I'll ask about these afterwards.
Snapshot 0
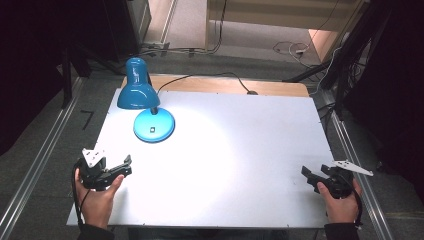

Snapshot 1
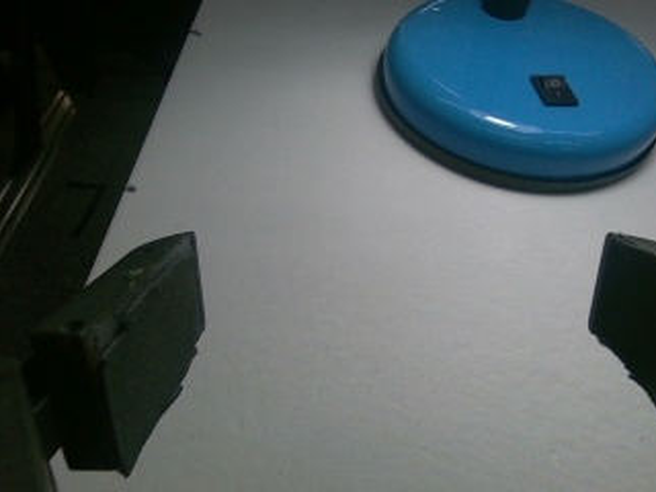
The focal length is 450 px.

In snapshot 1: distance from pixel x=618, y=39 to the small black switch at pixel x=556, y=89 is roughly 6.6 centimetres
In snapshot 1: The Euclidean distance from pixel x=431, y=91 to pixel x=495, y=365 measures 12.1 centimetres.
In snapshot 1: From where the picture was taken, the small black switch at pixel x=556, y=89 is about 19.1 centimetres away.
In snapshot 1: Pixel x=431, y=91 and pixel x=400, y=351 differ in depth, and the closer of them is pixel x=400, y=351.
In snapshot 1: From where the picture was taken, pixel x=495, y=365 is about 14.2 centimetres away.
